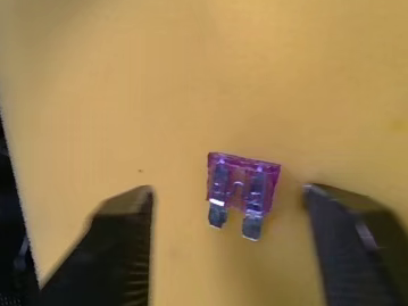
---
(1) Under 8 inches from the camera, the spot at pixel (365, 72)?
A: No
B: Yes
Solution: B: Yes
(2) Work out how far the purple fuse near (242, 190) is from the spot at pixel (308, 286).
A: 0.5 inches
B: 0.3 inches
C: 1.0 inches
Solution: C: 1.0 inches
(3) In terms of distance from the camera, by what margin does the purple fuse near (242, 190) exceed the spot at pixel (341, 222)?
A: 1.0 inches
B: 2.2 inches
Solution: A: 1.0 inches
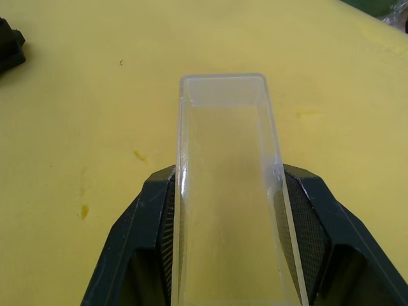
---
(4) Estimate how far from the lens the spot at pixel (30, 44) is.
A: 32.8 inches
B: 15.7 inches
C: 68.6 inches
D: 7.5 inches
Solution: D: 7.5 inches
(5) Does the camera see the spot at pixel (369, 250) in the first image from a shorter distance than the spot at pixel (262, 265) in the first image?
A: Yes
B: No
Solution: A: Yes
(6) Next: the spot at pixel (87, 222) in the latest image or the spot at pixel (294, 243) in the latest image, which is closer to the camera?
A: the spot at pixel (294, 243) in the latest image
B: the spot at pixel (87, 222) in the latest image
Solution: A: the spot at pixel (294, 243) in the latest image
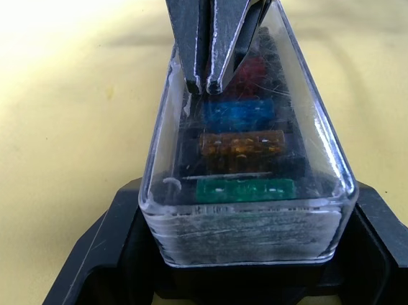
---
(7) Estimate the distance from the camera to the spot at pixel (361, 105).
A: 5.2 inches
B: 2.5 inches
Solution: A: 5.2 inches
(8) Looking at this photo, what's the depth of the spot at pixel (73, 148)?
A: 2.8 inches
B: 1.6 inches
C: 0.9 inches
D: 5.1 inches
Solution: D: 5.1 inches
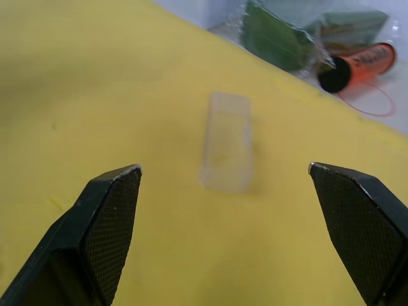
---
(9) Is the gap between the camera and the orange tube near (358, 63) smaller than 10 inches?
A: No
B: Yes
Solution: A: No
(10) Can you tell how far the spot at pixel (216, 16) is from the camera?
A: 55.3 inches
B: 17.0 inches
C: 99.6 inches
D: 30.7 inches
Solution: B: 17.0 inches
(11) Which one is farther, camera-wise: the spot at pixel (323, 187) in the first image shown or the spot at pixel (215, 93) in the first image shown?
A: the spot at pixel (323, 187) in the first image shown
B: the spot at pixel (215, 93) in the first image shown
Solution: B: the spot at pixel (215, 93) in the first image shown
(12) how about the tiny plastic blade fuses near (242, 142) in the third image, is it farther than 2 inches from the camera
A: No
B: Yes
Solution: B: Yes
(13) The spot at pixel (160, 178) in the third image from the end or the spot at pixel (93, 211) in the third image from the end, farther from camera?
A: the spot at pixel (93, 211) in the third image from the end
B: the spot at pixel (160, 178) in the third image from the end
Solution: A: the spot at pixel (93, 211) in the third image from the end
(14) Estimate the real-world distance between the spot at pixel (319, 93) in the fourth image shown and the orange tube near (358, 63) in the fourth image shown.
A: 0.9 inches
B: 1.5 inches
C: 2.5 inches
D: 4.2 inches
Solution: D: 4.2 inches
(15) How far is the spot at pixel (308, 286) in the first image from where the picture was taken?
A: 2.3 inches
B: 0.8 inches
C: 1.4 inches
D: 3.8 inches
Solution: D: 3.8 inches
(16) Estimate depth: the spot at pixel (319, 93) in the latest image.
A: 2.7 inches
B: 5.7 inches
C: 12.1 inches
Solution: C: 12.1 inches
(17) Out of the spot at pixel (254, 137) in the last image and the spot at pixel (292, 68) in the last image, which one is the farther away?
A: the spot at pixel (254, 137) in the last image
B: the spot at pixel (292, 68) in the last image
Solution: B: the spot at pixel (292, 68) in the last image
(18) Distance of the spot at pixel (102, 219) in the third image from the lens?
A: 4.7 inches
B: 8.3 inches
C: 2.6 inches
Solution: C: 2.6 inches
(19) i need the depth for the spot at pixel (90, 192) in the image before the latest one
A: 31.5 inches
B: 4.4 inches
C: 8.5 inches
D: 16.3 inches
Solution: B: 4.4 inches
